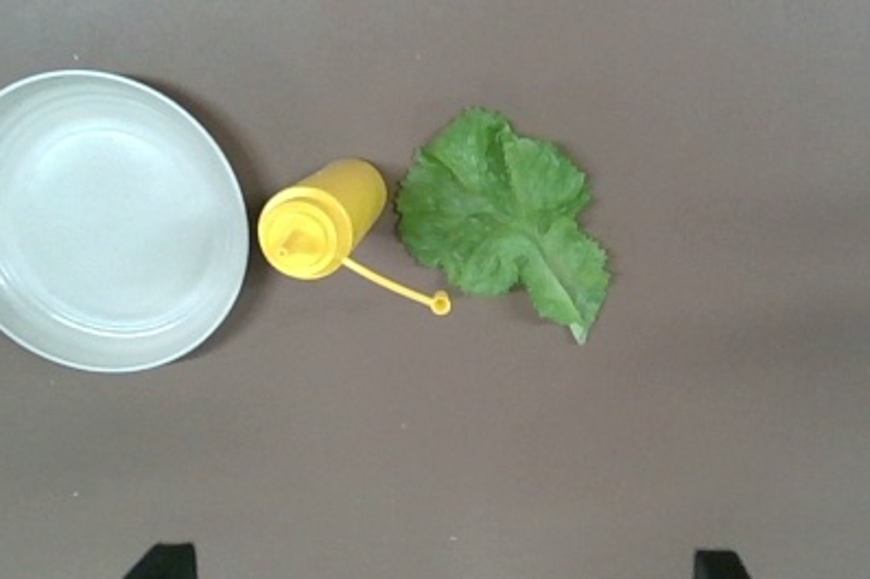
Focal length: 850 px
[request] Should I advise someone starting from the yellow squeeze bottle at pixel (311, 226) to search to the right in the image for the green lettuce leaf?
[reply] Yes
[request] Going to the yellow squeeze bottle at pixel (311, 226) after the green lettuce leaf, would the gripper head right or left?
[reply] Left
